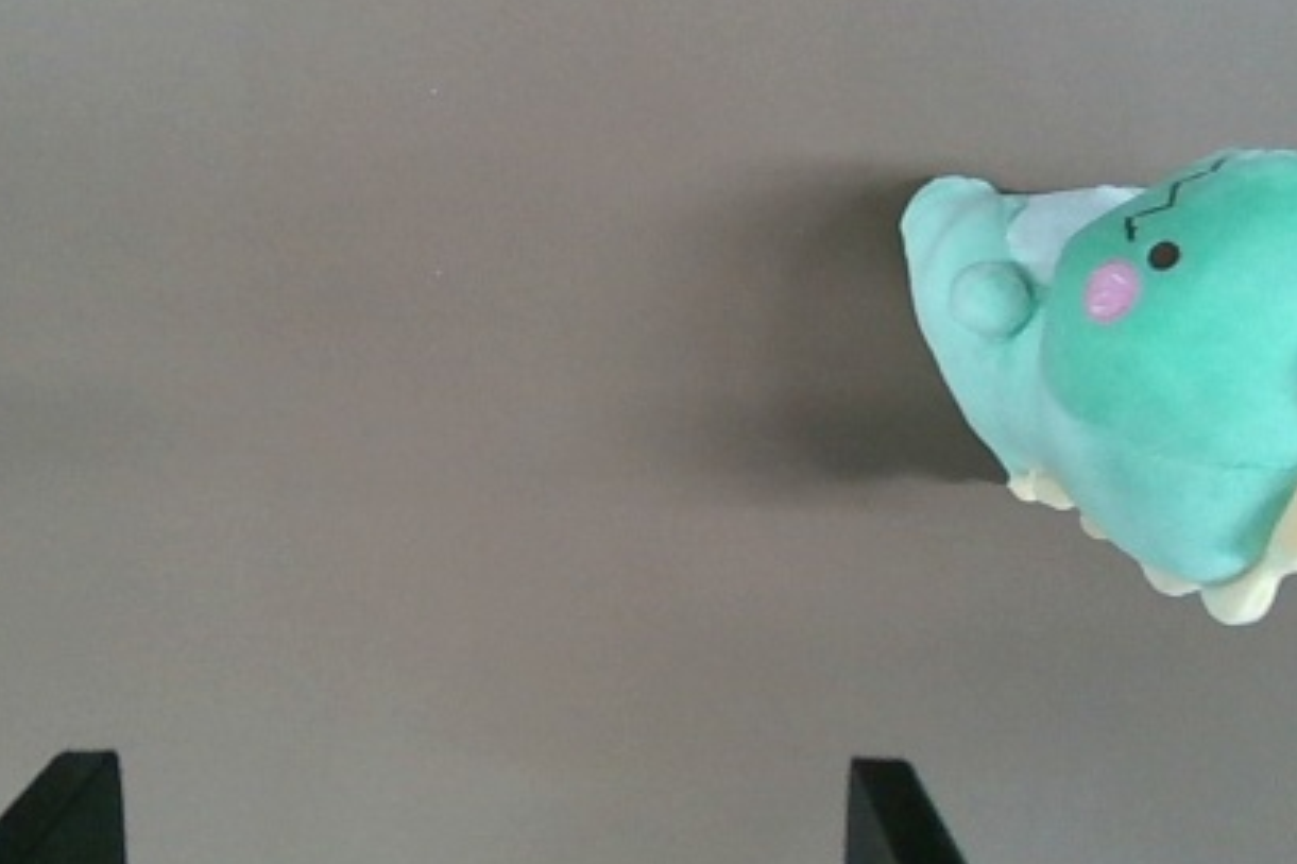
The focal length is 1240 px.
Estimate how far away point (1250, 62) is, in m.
0.47
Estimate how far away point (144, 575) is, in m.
0.51
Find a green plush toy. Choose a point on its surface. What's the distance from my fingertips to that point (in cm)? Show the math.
Where the fingertips would meet: pixel (497, 789), depth ~ 16.4 cm
Green plush toy: pixel (1196, 365), depth ~ 32.4 cm
Forward = object depth - fingertip depth = 32.4 - 16.4 = 16.0 cm
Right of the fingertips ~ 17.4 cm
Down from the fingertips ~ -5.3 cm
Straight-line distance = sqrt(forward**2 + right**2 + down**2) = sqrt(16.0**2 + 17.4**2 + (-5.3)**2) = 24.2 cm
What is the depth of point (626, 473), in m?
0.51
